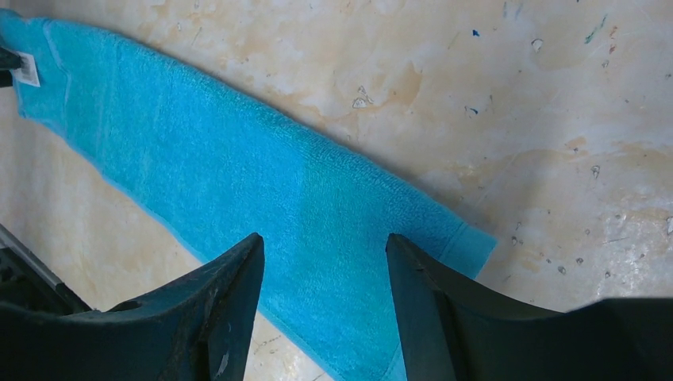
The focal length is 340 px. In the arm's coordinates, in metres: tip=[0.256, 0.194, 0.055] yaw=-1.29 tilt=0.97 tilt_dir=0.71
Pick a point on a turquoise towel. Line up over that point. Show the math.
Turquoise towel: pixel (232, 174)
Spot straight below the gripper: (362, 231)
Offset right in the image ≈ -0.096 m
Offset up in the image ≈ 0.031 m
Image right, in the arm's axes = (cos(yaw), sin(yaw)) = (cos(-1.29), sin(-1.29)) = (0.277, -0.961)
Image up, in the arm's axes = (-sin(yaw), cos(yaw)) = (0.961, 0.277)
Move = offset right · image right + offset up · image up = -0.096 · (0.277, -0.961) + 0.031 · (0.961, 0.277) = (0.003, 0.101) m
Target = tip + move = (0.256, 0.194) + (0.003, 0.101) = (0.259, 0.295) m
Length of the move = √(0.003² + 0.101²) = 0.101 m
Lined up to begin with (within 0.02 m)? 0.101 ≥ 0.02, so no
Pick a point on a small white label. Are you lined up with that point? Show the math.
Small white label: pixel (24, 75)
Spot straight below the gripper: (362, 231)
Offset right in the image ≈ -0.382 m
Offset up in the image ≈ 0.135 m
Image right, in the arm's axes = (cos(yaw), sin(yaw)) = (cos(-1.29), sin(-1.29)) = (0.277, -0.961)
Image up, in the arm's axes = (-sin(yaw), cos(yaw)) = (0.961, 0.277)
Move = offset right · image right + offset up · image up = -0.382 · (0.277, -0.961) + 0.135 · (0.961, 0.277) = (0.024, 0.404) m
Target = tip + move = (0.256, 0.194) + (0.024, 0.404) = (0.280, 0.598) m
Length of the move = √(0.024² + 0.404²) = 0.405 m
Lined up (within 0.02 m)? 0.405 ≥ 0.02, so no
